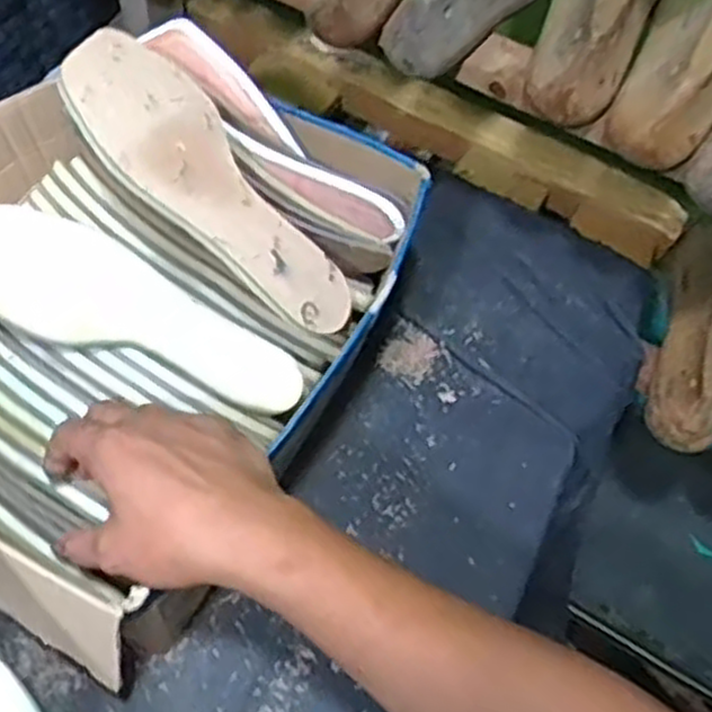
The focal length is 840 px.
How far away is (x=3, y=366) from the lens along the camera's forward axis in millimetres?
525

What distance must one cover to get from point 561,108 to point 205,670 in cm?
44.6

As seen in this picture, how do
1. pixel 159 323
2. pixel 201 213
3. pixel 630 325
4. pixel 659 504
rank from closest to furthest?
1. pixel 201 213
2. pixel 159 323
3. pixel 630 325
4. pixel 659 504

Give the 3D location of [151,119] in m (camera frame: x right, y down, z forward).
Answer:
(-0.127, -0.147, 0.508)

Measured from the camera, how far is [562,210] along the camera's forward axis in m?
0.84

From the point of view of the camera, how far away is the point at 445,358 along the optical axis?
0.72 meters

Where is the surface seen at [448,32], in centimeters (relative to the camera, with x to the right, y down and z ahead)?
(6.1, -21.5, 55.8)

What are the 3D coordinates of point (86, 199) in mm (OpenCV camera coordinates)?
(-191, -111, 575)

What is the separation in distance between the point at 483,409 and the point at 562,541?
11.83 inches

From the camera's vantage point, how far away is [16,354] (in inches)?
20.83

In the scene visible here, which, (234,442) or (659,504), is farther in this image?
(659,504)

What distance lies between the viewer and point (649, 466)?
0.98 meters

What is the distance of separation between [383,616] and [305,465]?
0.25 meters

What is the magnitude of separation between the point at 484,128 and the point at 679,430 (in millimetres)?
326

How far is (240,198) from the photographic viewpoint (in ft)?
1.71

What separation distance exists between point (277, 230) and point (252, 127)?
109mm

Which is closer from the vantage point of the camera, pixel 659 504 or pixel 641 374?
pixel 641 374

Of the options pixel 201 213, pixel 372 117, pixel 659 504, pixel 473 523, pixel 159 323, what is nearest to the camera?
pixel 201 213

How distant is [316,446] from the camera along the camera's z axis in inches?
26.29

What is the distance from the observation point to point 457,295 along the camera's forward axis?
760mm

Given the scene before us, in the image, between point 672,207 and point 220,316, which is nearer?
point 220,316

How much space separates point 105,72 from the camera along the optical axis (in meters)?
0.50

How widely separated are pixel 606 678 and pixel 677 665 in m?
0.53
